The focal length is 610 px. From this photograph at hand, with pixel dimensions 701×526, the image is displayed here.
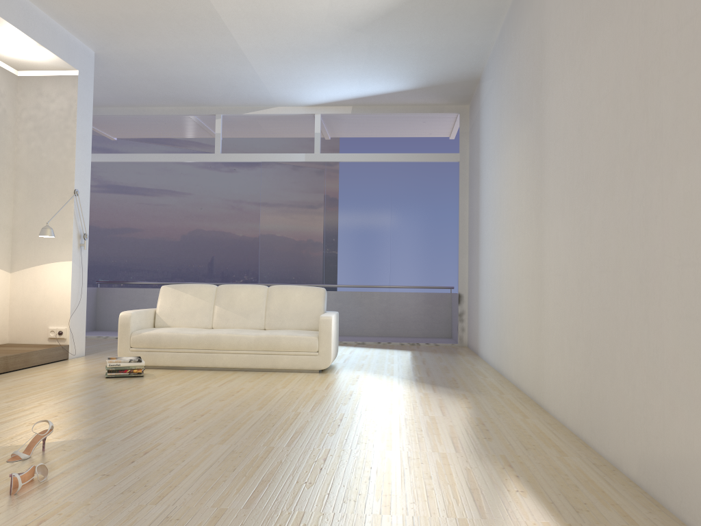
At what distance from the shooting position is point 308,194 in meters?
9.22

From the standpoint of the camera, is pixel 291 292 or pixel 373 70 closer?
pixel 291 292

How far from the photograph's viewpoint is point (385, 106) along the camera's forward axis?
9.16 metres

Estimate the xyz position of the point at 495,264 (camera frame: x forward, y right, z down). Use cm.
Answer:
(646, 155, 2)

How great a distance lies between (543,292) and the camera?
437cm

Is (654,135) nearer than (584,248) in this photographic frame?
Yes

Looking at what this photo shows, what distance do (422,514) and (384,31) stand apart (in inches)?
213

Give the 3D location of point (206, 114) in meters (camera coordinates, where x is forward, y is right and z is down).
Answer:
(9.37, -2.22, -2.29)

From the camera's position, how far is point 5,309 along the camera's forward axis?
6.70 metres

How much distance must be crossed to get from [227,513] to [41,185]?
575 centimetres

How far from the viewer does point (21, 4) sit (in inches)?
228

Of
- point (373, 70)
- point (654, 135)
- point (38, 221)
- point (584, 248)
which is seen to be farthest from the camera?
point (373, 70)

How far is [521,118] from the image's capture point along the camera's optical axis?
5.21m

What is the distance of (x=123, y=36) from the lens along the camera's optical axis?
673 centimetres

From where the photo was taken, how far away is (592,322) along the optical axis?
10.8 ft

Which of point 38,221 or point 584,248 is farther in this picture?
point 38,221

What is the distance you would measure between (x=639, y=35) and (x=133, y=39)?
5735 millimetres

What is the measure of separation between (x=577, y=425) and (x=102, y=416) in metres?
2.93

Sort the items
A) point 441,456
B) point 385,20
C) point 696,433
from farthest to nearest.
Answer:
point 385,20 > point 441,456 > point 696,433

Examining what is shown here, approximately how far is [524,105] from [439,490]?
3590 millimetres

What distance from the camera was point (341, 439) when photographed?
338cm

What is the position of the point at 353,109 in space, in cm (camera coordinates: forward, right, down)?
(919, 5, -233)

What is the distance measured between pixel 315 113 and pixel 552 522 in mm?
7816
